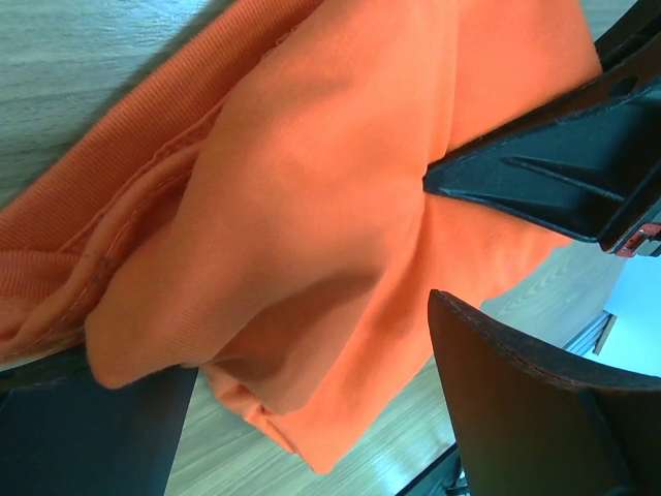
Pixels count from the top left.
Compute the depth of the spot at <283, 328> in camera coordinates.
The camera depth at the spot at <283, 328> is 13.3 centimetres.
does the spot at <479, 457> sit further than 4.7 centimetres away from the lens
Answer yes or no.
yes
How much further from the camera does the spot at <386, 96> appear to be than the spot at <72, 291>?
Relative to the spot at <72, 291>, the spot at <386, 96> is further back by 2.1 centimetres.
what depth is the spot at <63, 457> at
Measured from the camera, the spot at <63, 457> is 7.0 centimetres away.
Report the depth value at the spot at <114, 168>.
The estimated depth of the spot at <114, 168> from the camera is 10.6 centimetres.
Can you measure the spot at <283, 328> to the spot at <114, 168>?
The actual distance between the spot at <283, 328> and the spot at <114, 168> is close to 6.8 centimetres.
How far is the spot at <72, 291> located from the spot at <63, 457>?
Between the spot at <72, 291> and the spot at <63, 457>, the distance is 4.6 centimetres.
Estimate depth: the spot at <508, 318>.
Looking through the camera, the spot at <508, 318> is about 37.8 centimetres away.
